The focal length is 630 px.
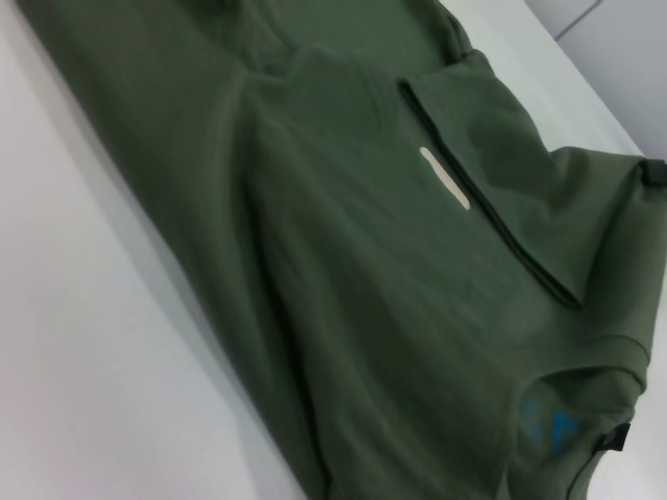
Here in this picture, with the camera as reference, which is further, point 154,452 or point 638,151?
point 638,151

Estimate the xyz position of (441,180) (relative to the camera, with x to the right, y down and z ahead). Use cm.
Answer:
(6.7, -4.3, 37.3)

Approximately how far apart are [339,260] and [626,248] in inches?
10.91

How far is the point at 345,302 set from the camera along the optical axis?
0.247m

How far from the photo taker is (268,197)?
0.253 m

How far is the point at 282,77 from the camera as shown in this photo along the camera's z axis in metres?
0.320

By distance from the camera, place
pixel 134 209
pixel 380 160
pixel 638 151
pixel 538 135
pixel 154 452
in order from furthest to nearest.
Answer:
pixel 638 151
pixel 538 135
pixel 380 160
pixel 134 209
pixel 154 452

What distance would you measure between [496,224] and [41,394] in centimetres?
28.5

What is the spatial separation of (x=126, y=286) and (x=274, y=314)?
0.181ft

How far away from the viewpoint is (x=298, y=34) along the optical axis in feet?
1.175

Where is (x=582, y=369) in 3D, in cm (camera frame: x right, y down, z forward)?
(13.6, 6.1, 34.1)

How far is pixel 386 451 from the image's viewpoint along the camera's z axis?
0.753 feet

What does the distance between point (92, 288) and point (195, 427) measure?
5.4cm

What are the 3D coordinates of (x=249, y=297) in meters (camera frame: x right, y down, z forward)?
(-0.028, 0.016, 0.231)

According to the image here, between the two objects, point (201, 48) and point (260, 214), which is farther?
point (201, 48)

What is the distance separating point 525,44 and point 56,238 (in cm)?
64.6

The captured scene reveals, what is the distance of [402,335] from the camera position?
24.9 centimetres

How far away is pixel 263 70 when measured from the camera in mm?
312

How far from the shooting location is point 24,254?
19.1 cm

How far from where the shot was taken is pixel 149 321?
0.207 meters

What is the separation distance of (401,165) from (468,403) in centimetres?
15.0

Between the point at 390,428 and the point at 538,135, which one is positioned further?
the point at 538,135

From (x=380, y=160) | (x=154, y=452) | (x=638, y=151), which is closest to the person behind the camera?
(x=154, y=452)
